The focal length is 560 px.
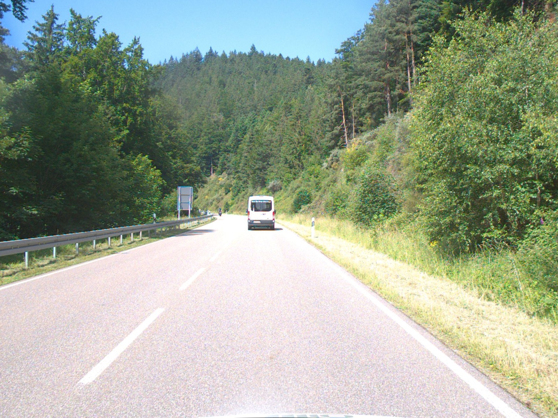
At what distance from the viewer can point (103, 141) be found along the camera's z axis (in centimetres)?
3388

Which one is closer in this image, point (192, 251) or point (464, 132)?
point (464, 132)

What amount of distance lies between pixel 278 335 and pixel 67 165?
22546 millimetres

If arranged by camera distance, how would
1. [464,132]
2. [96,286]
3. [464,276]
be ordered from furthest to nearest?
[464,132] → [464,276] → [96,286]

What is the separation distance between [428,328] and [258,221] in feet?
110

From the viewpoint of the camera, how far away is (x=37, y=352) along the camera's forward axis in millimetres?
6045

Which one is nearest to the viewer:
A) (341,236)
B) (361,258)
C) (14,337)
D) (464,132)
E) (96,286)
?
(14,337)

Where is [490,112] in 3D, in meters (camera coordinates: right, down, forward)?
(5.02, -2.18, 13.35)

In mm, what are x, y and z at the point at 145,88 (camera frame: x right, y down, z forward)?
(-17065, -14786, 72124)

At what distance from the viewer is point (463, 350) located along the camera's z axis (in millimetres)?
6403

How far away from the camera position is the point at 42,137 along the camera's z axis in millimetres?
26835

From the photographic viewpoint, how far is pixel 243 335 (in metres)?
6.90

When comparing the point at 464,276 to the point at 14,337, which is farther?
the point at 464,276

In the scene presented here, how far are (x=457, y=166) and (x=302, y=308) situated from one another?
734cm

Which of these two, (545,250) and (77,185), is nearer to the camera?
(545,250)

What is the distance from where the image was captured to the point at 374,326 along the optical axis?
7436mm

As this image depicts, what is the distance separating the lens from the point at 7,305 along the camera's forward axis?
8.99 metres

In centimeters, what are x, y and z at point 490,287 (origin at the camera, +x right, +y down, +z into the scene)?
(395, 141, 1054)

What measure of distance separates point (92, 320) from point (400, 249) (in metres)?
12.0

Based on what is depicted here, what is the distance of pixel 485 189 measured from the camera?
48.1 feet

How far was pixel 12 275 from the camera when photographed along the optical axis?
42.7 ft

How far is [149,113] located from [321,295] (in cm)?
6512

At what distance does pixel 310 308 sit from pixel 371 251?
11723 mm
